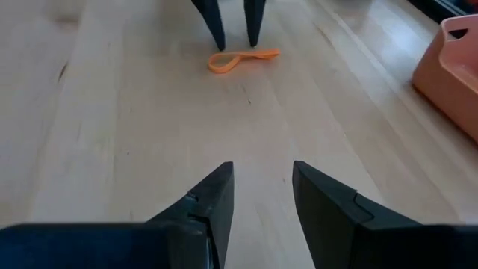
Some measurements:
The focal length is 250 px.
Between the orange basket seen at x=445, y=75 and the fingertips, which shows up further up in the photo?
The orange basket seen at x=445, y=75.
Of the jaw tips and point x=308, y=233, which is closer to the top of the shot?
The jaw tips.
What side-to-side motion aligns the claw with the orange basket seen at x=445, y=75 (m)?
0.175 m to the right.
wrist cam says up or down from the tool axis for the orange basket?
Up.
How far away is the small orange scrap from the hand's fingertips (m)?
0.189 m.
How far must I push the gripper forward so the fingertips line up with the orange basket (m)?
0.128 m.
